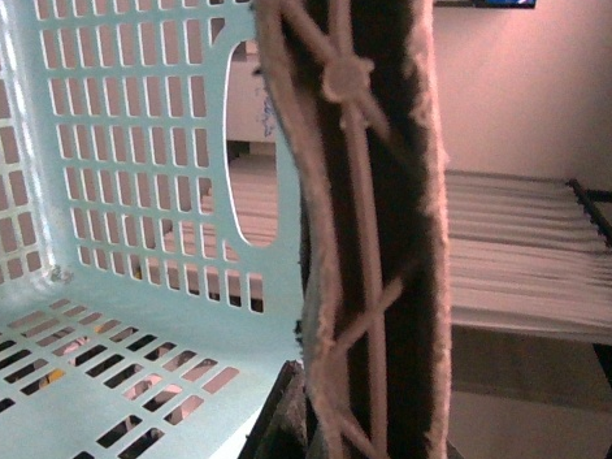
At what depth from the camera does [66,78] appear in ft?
1.021

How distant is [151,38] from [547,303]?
34.77 inches

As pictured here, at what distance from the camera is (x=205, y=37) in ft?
0.829

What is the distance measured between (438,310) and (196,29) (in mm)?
240

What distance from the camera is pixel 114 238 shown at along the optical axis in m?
0.341

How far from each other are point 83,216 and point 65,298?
0.060 metres

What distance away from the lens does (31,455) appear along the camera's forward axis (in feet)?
0.747

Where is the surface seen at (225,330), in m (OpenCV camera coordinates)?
(-0.048, 0.061, 0.306)

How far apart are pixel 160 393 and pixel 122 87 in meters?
0.174

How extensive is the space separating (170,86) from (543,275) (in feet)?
3.032

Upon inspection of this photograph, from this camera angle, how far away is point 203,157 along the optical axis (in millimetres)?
286

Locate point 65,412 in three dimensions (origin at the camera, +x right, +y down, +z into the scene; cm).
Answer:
(-12.3, 9.3, 25.2)

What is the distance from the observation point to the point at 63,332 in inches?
12.40

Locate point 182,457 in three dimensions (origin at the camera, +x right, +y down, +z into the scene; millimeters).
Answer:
(-56, 104, 227)

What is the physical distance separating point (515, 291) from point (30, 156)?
2.869ft

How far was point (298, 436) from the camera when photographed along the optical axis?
0.079 meters

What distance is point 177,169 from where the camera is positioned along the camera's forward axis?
0.298 metres

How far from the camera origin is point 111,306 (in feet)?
1.121
